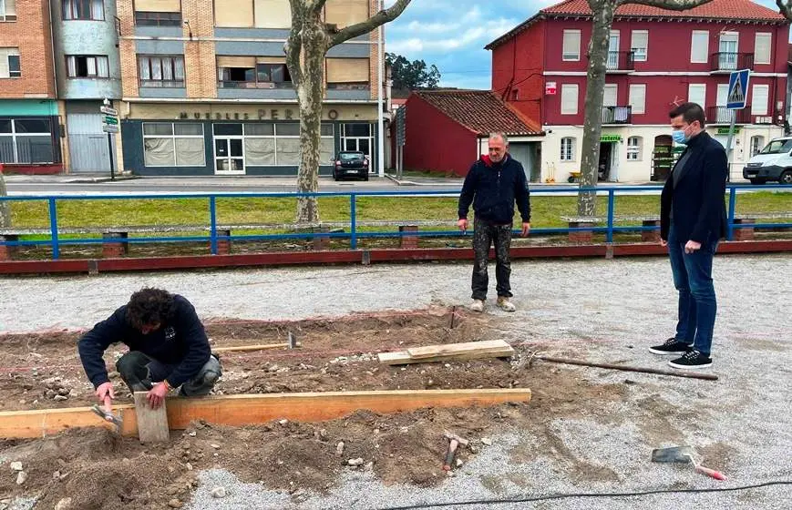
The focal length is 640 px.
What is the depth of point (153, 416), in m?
3.768
